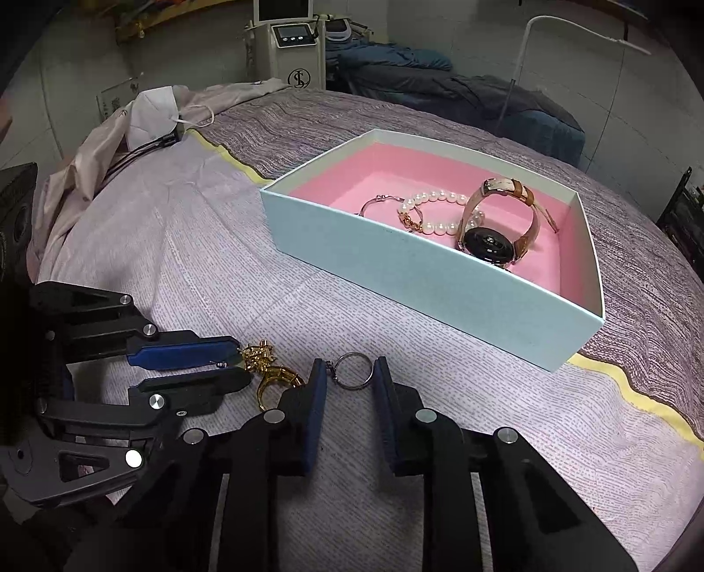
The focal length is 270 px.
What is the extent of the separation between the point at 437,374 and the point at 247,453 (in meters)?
0.092

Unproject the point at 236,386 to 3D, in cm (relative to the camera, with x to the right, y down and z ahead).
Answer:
(-5.5, 4.3, 11.5)

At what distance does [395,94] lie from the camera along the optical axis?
996 millimetres

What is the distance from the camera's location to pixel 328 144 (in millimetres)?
301

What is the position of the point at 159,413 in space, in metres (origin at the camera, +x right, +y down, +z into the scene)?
(-0.078, 0.047, 0.081)

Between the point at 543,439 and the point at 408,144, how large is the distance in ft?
0.814

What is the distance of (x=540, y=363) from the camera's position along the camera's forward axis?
115 mm

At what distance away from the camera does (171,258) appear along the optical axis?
6.52 inches

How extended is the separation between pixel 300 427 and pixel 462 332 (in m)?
0.098

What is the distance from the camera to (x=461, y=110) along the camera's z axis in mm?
715

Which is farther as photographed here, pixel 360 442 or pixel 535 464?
pixel 360 442

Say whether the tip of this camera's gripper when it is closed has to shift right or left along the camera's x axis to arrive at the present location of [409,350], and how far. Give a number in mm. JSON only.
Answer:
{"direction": "right", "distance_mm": 28}

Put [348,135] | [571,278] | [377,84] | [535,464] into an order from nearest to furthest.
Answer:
[535,464] → [571,278] → [348,135] → [377,84]

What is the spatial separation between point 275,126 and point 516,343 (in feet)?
1.426

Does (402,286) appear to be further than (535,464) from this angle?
Yes

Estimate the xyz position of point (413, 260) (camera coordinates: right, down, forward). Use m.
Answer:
(0.029, -0.017, 0.123)

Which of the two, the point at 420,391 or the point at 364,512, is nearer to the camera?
the point at 364,512

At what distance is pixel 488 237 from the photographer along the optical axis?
0.172 meters

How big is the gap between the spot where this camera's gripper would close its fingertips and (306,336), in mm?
30

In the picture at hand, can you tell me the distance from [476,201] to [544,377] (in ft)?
0.367

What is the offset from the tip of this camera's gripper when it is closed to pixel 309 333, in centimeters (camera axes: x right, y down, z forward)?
(-2.3, -1.7, 1.0)

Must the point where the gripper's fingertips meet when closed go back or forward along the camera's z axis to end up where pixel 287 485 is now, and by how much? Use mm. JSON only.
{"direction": "back", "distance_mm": 39}

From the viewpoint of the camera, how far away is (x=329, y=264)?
0.162 m

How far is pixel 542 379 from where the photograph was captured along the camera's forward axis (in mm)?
112

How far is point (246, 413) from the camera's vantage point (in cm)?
11.1

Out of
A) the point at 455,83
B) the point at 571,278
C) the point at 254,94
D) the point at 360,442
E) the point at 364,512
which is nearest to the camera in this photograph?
the point at 364,512

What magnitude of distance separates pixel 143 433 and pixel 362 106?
0.559 metres
